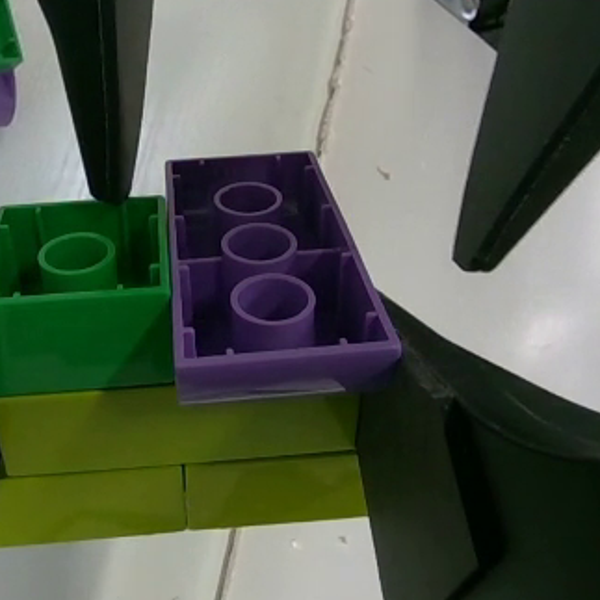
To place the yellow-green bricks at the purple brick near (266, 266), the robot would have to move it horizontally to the right in the image.
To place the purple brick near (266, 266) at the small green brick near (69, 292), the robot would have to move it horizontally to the left in the image.
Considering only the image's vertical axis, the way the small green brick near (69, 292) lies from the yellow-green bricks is up.
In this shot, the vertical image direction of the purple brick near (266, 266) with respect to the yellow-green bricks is up.
